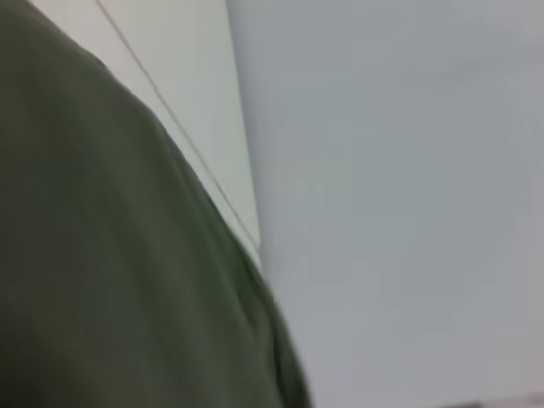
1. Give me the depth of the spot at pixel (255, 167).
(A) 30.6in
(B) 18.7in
A
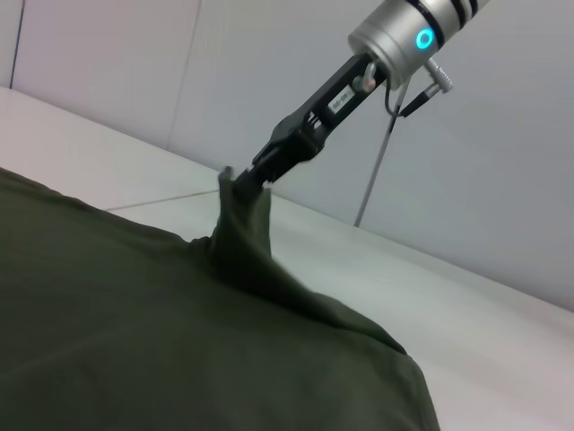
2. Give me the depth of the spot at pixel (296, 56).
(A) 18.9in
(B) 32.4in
B
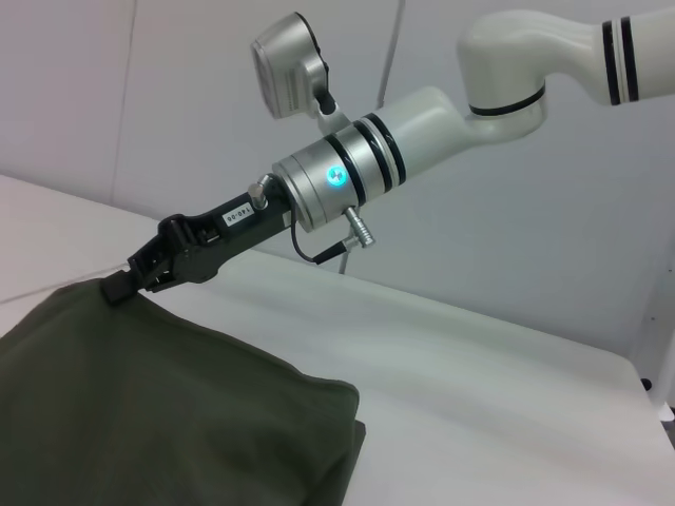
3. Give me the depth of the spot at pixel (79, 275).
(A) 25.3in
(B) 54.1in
A
